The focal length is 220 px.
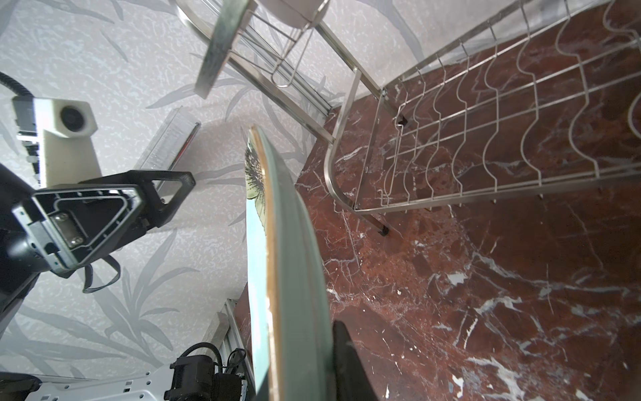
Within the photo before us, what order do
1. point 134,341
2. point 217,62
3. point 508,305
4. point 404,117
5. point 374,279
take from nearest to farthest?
point 217,62, point 508,305, point 374,279, point 404,117, point 134,341

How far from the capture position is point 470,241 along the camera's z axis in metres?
0.283

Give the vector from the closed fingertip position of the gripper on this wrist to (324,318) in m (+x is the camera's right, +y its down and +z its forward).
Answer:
(0.005, -0.013, -0.017)

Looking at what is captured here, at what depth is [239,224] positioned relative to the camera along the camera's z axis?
769 mm

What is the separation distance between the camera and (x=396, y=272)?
0.342m

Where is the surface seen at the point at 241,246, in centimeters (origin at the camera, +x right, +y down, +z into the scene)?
(-24.3, 14.1, 77.9)

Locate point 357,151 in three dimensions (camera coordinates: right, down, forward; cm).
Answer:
(11.3, -11.7, 56.1)

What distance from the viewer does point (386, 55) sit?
548mm

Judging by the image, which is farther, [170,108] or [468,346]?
[170,108]

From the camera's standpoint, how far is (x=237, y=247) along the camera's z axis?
77.3 centimetres

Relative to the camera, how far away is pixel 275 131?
79.2 cm

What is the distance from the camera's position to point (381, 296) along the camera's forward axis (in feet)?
1.125

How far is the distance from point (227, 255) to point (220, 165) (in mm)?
279

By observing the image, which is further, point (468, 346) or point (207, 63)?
point (468, 346)

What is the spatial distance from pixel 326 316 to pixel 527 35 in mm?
495

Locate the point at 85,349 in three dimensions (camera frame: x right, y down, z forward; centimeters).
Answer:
(-60.7, 37.0, 60.3)

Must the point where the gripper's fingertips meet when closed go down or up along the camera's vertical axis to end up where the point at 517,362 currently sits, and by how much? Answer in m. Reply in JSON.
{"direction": "down", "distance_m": 0.088}

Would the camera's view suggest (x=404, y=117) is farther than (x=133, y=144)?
No

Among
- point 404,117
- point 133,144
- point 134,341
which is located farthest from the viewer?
point 134,341

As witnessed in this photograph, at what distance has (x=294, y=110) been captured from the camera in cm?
30.6

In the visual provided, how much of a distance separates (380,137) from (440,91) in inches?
5.43

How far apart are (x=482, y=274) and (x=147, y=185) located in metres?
0.395

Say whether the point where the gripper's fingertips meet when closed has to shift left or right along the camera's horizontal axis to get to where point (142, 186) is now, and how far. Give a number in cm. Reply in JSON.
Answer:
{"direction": "left", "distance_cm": 19.0}

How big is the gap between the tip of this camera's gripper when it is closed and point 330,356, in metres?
0.025

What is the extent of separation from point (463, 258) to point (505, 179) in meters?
0.107

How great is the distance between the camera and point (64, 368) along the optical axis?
23.05 inches

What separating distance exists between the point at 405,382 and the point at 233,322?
1.748 ft
